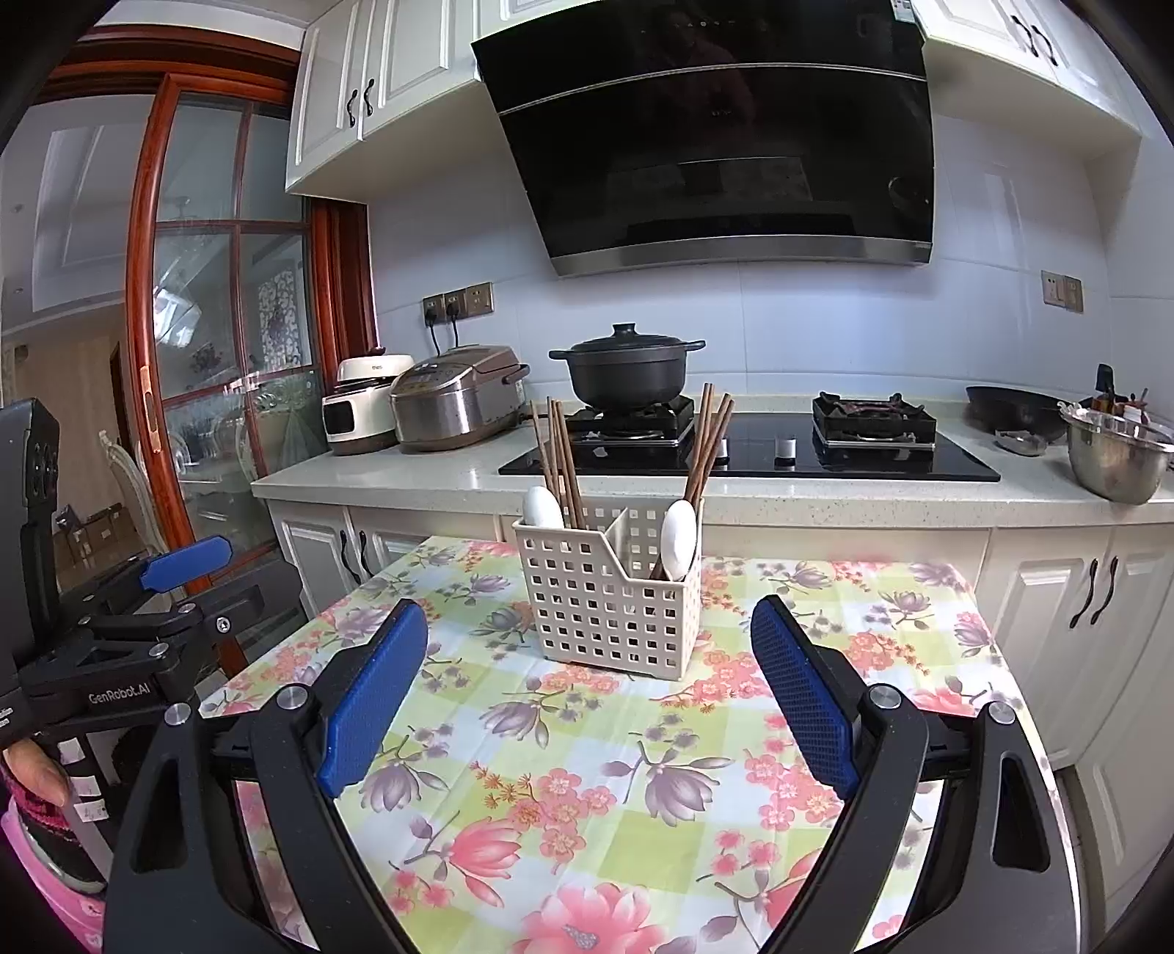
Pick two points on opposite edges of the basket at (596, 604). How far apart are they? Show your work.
Actual span ≈ 15.8 cm
Edge pixels: (607, 498), (607, 667)
Span in the image = 667 - 498 = 169 px
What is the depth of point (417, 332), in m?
1.319
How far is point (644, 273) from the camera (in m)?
1.030
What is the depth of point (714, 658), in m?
0.394
